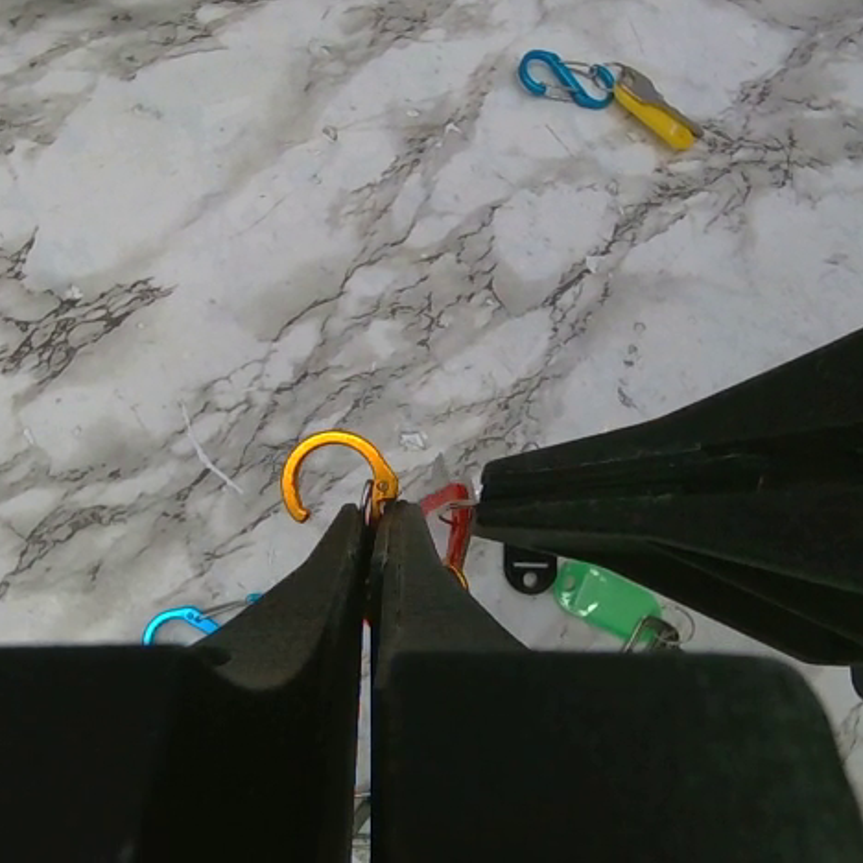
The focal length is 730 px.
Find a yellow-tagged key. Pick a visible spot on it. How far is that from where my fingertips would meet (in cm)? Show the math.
Where the fingertips would meet: at (377, 520), depth: about 14.9 cm
Yellow-tagged key: at (637, 93), depth: about 35.5 cm
Forward = object depth - fingertip depth = 35.5 - 14.9 = 20.6 cm
Right of the fingertips: about 11.8 cm
Down from the fingertips: about -18.5 cm
Distance = sqrt(forward^2 + right^2 + down^2) = sqrt(20.6^2 + 11.8^2 + (-18.5)^2) = 30.1 cm
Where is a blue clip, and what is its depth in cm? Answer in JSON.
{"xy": [576, 93], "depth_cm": 35.2}
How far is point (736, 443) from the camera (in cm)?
11.6
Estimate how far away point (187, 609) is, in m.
0.262
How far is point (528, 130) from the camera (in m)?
0.346
